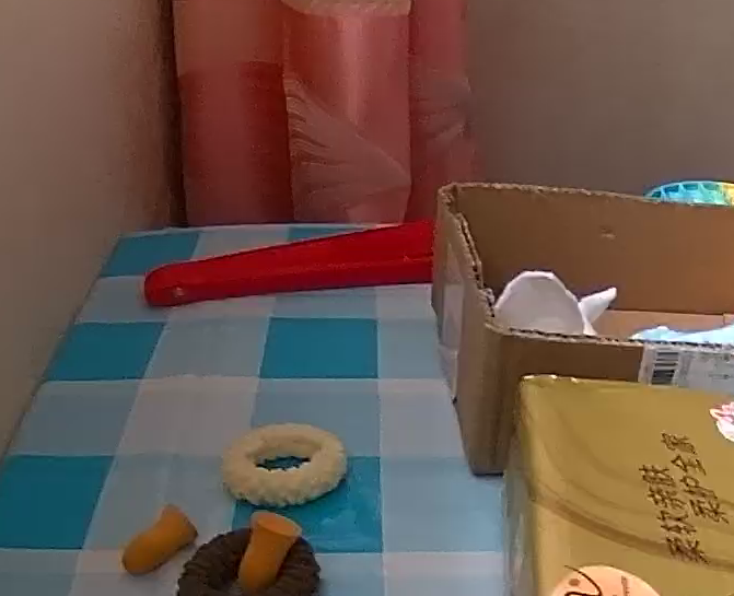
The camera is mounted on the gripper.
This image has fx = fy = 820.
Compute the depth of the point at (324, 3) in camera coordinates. 20.9in
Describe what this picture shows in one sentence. A table with a blue and white checked cover holds a long red object, a cream ring and a dark brown ring, two small orange-brown pieces, an open cardboard box with white and light blue items inside, and a gold package with Chinese writing.
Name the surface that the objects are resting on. A blue and white checked tablecloth
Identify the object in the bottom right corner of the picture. A gold package with Chinese writing
